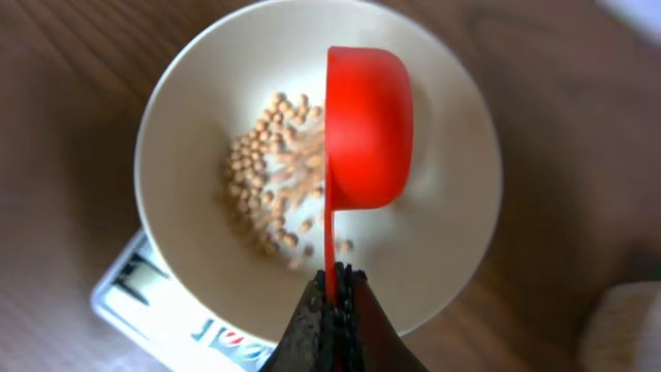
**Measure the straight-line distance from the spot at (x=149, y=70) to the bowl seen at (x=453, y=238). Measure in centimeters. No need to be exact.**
25 centimeters

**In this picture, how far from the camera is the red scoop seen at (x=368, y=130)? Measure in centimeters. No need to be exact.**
10 centimeters

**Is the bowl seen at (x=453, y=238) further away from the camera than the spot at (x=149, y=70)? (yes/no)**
no

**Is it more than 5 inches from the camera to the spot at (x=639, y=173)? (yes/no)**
yes

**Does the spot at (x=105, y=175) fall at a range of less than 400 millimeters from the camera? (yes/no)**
yes

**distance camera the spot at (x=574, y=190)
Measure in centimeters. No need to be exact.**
28 centimeters

